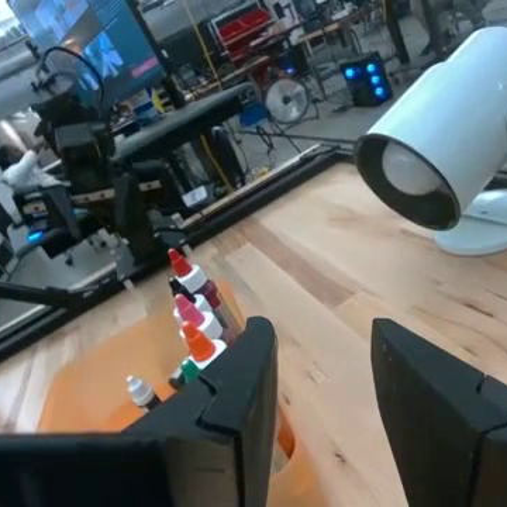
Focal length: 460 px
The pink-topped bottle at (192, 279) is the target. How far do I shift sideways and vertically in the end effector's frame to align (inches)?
left 3.3, down 3.8
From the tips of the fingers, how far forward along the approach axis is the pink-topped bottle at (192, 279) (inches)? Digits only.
10.0
